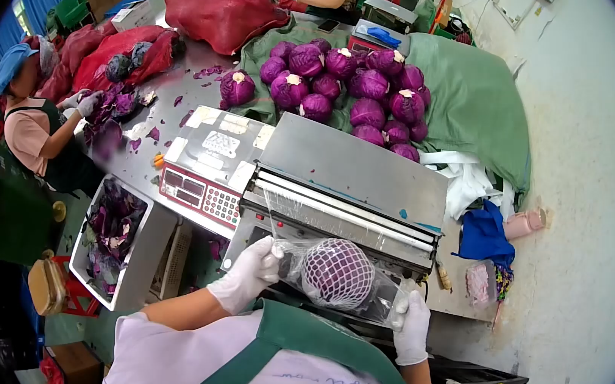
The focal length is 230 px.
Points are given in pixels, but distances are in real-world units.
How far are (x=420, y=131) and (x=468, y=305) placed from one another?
2.001ft

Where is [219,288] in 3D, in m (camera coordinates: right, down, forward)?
(-0.136, 0.148, 0.319)

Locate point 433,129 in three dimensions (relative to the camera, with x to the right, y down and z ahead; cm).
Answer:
(46.8, -23.3, 75.5)

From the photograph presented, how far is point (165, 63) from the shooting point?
0.79 metres

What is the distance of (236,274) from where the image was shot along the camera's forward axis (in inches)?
13.25

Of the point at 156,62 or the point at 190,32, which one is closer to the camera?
the point at 156,62

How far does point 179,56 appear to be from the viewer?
88.0cm

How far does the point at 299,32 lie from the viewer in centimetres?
95.7

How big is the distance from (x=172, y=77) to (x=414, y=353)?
4.087 feet

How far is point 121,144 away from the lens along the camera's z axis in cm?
68.1

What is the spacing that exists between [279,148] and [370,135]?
0.27m

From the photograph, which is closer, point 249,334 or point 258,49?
point 249,334

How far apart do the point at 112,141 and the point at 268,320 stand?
37.32 inches

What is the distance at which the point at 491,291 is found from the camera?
21.01 inches

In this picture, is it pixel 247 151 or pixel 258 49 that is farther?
pixel 258 49

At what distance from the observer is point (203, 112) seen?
2.064ft

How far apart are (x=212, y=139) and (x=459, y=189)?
76.8cm

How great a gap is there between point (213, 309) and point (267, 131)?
468 mm

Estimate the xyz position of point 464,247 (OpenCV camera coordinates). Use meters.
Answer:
(0.510, 0.179, 0.619)

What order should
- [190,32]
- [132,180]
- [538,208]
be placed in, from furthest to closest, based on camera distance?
[190,32]
[132,180]
[538,208]

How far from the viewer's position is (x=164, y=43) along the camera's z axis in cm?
75.0

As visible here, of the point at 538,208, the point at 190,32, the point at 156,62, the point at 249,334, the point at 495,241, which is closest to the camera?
the point at 249,334

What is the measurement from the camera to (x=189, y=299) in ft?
1.00
